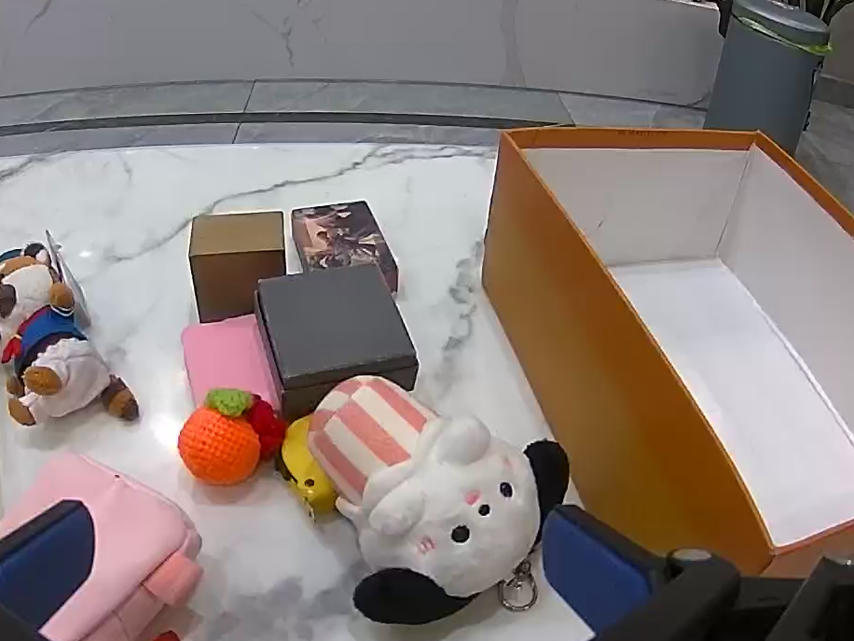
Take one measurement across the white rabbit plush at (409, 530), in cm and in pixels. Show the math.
True span ~ 9.2 cm
Opposite edges: (376, 620), (452, 418)
Span in pixels = sqrt((452 - 376)**2 + (620 - 418)**2) = 216 px
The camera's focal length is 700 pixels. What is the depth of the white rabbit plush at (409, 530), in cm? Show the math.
Depth = focal length * true span / span in pixels = 700 * 9.2 / 216 = 29.8 cm
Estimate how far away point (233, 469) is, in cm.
34.0
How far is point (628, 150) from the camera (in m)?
0.42
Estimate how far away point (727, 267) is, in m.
0.49
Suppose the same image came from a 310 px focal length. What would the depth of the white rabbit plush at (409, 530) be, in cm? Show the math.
Depth = focal length * true span / span in pixels = 310 * 9.2 / 216 = 13.2 cm
